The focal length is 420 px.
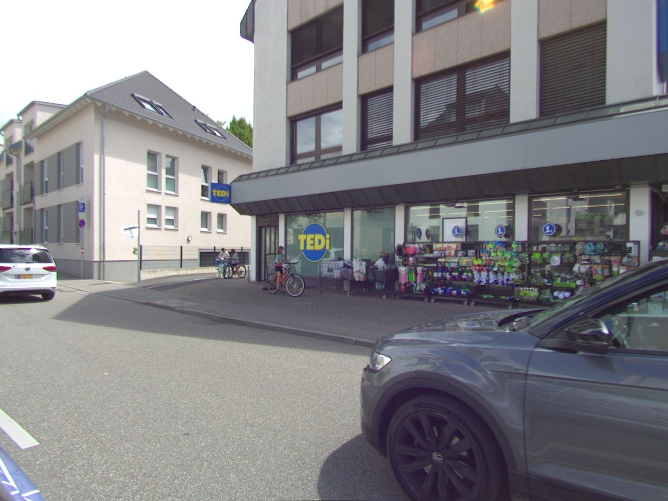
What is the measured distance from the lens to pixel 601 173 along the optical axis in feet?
26.1

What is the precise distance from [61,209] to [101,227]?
18.4 feet

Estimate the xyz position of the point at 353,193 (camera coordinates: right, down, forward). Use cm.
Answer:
(54, -154, 1174)

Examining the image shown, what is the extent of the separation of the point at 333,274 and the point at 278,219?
13.4ft

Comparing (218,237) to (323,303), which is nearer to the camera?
(323,303)

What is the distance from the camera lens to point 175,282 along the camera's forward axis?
17122 millimetres

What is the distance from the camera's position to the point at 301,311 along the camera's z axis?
10.0 metres

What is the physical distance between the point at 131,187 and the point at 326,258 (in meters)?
13.4

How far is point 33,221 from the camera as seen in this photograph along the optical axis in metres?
28.8

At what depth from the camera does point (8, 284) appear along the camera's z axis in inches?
419

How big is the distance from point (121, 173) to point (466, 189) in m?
18.1

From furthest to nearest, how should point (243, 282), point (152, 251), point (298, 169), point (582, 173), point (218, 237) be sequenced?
point (218, 237)
point (152, 251)
point (243, 282)
point (298, 169)
point (582, 173)

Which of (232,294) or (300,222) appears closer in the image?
(232,294)

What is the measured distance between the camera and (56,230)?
922 inches

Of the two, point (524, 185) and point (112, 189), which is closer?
point (524, 185)

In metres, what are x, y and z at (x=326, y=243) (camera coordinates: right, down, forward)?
(-0.25, -0.23, 13.59)

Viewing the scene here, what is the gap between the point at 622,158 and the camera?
7526mm

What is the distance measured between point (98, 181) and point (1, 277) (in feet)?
33.9

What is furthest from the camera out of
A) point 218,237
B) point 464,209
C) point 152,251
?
point 218,237

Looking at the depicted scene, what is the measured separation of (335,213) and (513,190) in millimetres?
5789

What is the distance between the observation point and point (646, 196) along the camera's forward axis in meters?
8.08

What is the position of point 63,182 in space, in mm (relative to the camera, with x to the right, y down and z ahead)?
(-14822, -3598, 22533)

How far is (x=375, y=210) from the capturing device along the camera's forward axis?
1238 centimetres
